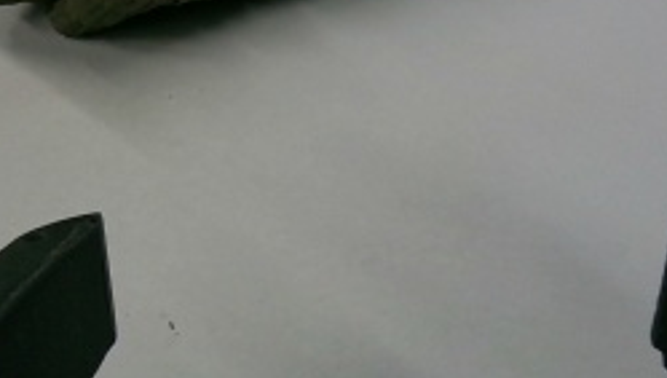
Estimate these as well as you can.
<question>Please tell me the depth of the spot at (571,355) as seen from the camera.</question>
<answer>Its depth is about 14.8 centimeters.</answer>
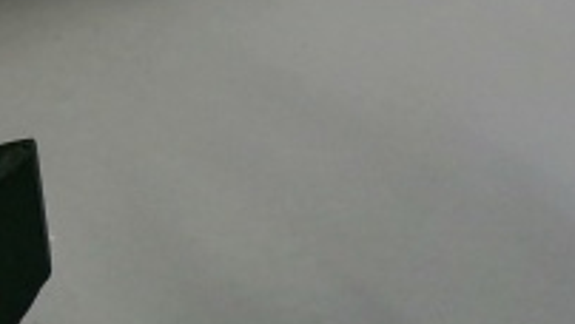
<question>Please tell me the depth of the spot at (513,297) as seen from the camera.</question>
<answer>Its depth is about 14.3 centimeters.</answer>
